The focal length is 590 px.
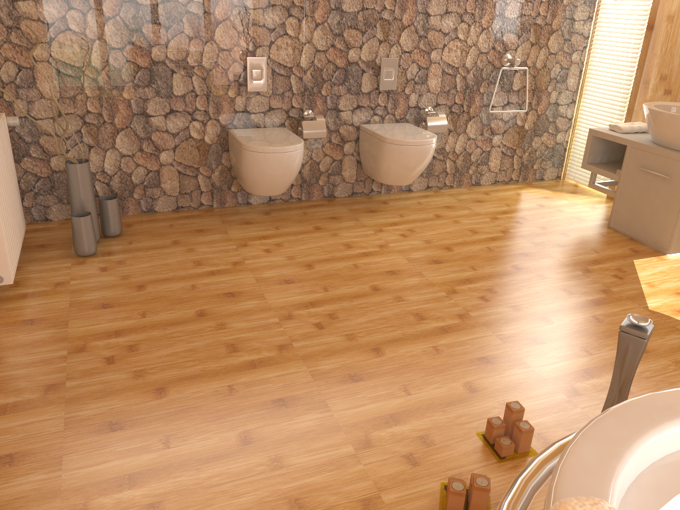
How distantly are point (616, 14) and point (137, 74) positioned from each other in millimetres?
3251

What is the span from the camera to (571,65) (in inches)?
172

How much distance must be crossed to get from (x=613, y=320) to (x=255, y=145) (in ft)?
6.61

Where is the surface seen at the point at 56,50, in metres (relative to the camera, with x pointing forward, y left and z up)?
(3.12, 1.50, 1.08)

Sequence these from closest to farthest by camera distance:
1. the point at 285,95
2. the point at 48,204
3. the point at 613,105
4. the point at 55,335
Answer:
the point at 55,335 < the point at 48,204 < the point at 285,95 < the point at 613,105

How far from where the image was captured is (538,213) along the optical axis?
13.1 ft

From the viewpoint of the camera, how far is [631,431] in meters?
0.91

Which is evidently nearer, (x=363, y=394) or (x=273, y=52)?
(x=363, y=394)

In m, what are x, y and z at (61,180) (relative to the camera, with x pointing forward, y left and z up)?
(3.37, 1.60, 0.43)

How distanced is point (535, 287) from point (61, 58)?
9.01 ft

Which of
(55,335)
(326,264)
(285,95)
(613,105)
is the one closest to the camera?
(55,335)

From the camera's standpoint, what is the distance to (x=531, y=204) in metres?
4.15

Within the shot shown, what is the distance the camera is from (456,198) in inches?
165

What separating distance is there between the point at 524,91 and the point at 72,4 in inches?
118

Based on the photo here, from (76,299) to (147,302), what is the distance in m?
0.31

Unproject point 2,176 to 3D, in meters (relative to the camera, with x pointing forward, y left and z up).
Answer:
(2.57, 1.47, 0.34)

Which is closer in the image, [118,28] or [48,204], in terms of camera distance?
[118,28]

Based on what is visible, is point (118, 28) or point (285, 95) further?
point (285, 95)

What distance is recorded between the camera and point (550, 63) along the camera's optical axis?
4.29m

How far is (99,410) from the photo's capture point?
1.94m

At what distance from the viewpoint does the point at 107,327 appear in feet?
7.95

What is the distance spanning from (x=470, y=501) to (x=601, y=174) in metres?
2.82

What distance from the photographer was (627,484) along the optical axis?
2.85 feet
